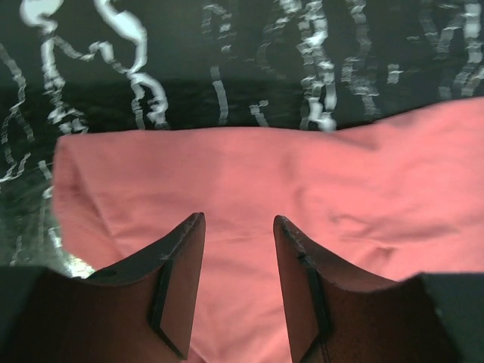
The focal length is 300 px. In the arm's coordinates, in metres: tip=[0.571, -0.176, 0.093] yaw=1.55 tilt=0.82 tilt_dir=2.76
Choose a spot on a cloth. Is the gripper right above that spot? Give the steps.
Cloth: pixel (340, 174)
Spot straight below the gripper: (208, 201)
Offset right in the picture ≈ 0.108 m
Offset up in the picture ≈ 0.018 m
Picture right, in the arm's axes = (cos(yaw), sin(yaw)) = (cos(1.55), sin(1.55)) = (0.021, 1.000)
Picture up, in the arm's axes = (-sin(yaw), cos(yaw)) = (-1.000, 0.021)
Move = offset right × picture right + offset up × picture up = 0.108 × (0.021, 1.000) + 0.018 × (-1.000, 0.021) = (-0.016, 0.108) m
Goal = tip + move = (0.571, -0.176) + (-0.016, 0.108) = (0.555, -0.068) m
Length of the move = √((-0.016)² + 0.108²) = 0.109 m
Lined up (within 0.02 m)? 0.109 ≥ 0.02, so no
